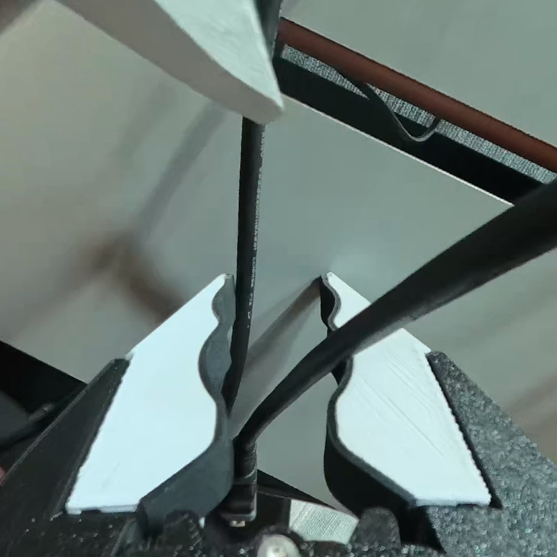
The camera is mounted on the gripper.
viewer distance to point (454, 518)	57 mm
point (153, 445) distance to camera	69 mm
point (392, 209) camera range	143 mm
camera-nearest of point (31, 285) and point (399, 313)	point (399, 313)
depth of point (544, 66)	125 mm
